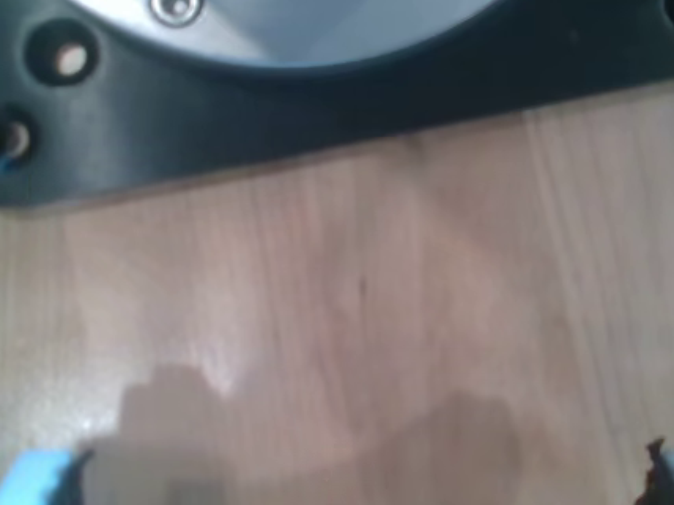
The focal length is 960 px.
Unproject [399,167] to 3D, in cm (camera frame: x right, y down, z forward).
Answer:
(1.1, -1.5, 17.1)

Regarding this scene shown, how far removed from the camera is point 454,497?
0.563ft

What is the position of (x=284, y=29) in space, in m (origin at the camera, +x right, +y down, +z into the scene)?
(-0.008, -0.035, 0.151)

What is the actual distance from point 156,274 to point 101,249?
0.01 metres

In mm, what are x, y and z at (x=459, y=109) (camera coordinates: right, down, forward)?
(21, -25, 167)

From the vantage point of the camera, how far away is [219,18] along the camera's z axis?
5.98 inches

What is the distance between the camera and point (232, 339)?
0.17 metres

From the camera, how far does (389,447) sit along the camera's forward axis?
0.17 m

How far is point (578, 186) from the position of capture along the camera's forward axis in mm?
170

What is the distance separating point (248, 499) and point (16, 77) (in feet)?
0.27

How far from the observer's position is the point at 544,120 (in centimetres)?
17.0

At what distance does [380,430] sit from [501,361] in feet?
0.08

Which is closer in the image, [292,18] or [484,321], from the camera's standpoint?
[292,18]

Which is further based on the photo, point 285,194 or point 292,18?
point 285,194

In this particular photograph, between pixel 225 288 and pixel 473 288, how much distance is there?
4.4 cm

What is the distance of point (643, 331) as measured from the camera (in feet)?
0.56

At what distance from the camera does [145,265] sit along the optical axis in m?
0.17

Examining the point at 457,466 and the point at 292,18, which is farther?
the point at 457,466

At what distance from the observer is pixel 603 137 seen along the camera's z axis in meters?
0.17

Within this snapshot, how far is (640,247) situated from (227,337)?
75mm

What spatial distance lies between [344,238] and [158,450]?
1.95 inches
